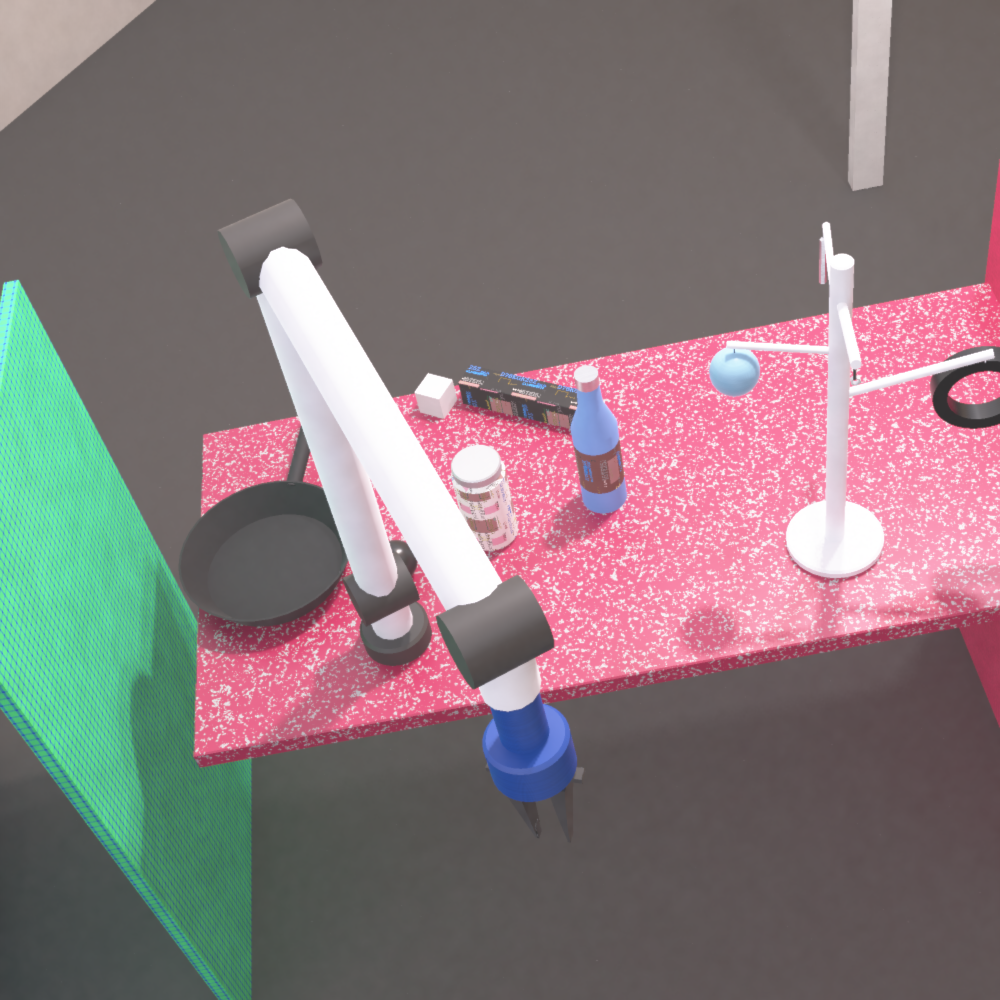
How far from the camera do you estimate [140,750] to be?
2077 millimetres

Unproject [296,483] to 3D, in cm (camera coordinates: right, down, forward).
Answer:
(-28.0, -2.3, 201.7)

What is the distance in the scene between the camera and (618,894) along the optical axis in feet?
7.962

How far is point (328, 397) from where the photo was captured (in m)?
1.257

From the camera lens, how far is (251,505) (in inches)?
79.92

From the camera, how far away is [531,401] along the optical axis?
6.748 feet

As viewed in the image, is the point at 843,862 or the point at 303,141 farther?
the point at 303,141

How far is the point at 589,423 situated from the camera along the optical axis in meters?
1.838

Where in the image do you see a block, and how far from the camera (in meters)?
(436,396), 2.091 meters

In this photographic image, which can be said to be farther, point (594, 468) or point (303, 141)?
point (303, 141)

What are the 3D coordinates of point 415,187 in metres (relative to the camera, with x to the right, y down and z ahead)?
(-0.218, -0.807, 3.787)

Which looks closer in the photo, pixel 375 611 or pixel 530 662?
pixel 530 662

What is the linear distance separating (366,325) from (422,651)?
1.742m

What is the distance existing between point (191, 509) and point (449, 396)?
121.1 centimetres

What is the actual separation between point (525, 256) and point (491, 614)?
248.6 cm

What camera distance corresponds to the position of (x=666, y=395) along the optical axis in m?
2.079

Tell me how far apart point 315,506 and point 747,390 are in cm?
66.6

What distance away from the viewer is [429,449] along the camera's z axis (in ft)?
6.829

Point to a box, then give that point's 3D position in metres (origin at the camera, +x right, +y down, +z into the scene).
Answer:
[518, 396], at (0.026, -0.146, 2.062)
